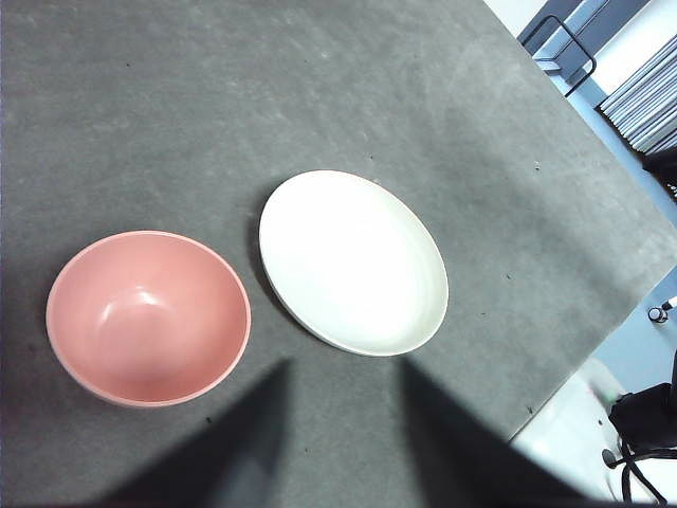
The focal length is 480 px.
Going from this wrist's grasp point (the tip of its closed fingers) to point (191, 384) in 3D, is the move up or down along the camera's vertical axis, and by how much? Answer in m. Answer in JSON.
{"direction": "down", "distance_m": 0.054}

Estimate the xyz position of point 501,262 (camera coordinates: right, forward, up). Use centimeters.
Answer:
(19.1, 59.2, -1.0)

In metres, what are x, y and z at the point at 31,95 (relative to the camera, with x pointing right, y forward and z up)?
(-0.266, 0.406, 0.134)

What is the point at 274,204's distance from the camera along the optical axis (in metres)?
0.441

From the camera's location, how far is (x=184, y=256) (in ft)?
1.145

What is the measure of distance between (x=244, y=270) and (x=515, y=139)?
54.4 centimetres

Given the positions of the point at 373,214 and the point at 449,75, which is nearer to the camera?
the point at 373,214

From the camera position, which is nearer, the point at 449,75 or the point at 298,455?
the point at 298,455

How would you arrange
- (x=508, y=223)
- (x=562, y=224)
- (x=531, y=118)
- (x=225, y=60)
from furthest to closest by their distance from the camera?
1. (x=531, y=118)
2. (x=562, y=224)
3. (x=508, y=223)
4. (x=225, y=60)

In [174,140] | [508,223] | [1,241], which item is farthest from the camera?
[508,223]

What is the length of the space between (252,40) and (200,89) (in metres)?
0.127

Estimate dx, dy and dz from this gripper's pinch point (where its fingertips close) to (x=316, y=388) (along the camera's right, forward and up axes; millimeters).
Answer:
(-25, 266, -79)

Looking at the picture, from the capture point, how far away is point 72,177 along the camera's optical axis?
15.21 inches

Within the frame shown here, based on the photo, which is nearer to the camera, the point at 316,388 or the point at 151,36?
the point at 316,388

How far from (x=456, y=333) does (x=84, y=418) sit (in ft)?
1.109

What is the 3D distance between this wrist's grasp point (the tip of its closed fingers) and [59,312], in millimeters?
238

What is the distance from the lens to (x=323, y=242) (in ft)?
1.531

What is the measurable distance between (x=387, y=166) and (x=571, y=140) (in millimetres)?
468

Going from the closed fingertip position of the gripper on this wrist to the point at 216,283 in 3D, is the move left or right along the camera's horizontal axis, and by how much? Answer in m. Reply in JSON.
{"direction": "left", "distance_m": 0.097}

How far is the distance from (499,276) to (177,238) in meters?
0.386

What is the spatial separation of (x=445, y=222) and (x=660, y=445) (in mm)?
316

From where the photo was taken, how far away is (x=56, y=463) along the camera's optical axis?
287 millimetres

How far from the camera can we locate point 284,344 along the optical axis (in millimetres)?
397

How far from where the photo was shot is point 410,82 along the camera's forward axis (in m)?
0.712

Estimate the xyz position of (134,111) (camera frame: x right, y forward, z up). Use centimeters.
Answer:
(-19.7, 44.9, 13.3)

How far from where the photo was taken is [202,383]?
0.999ft

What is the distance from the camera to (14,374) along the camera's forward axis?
0.302 meters
